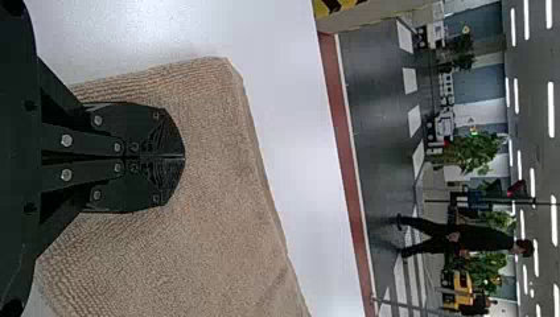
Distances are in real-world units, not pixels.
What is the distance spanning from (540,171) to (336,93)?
324.80 inches

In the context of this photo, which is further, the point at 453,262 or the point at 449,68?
the point at 449,68

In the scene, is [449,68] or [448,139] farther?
[449,68]

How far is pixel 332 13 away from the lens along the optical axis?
1968 mm

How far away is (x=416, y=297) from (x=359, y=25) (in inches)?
202.78

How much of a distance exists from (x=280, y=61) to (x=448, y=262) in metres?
10.578

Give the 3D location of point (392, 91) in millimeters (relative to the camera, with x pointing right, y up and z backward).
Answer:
(1990, 1157, -5033)

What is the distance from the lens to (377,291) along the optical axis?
3370 mm

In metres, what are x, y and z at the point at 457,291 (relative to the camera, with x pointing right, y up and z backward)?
(4.702, -3.553, -7.501)

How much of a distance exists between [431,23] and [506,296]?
9334 millimetres

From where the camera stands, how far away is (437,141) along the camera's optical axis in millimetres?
8635

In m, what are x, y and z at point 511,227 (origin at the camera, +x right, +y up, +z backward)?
(8.949, -2.729, -10.934)

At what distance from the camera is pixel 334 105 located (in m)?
2.674

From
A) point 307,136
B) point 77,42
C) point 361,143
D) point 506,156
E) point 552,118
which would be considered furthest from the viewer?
point 506,156

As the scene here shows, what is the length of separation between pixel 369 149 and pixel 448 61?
38.095 ft

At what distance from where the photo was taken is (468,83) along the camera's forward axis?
1229.5 cm

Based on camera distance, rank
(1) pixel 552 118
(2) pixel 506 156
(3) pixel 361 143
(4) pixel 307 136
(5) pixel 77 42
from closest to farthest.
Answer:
1. (5) pixel 77 42
2. (4) pixel 307 136
3. (3) pixel 361 143
4. (1) pixel 552 118
5. (2) pixel 506 156

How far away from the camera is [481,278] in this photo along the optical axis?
8.330 m

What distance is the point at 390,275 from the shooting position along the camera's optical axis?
3.984 meters

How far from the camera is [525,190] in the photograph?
519.8cm

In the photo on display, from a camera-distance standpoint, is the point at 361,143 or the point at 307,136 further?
the point at 361,143

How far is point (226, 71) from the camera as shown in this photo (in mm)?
250

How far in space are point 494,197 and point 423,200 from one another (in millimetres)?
1279
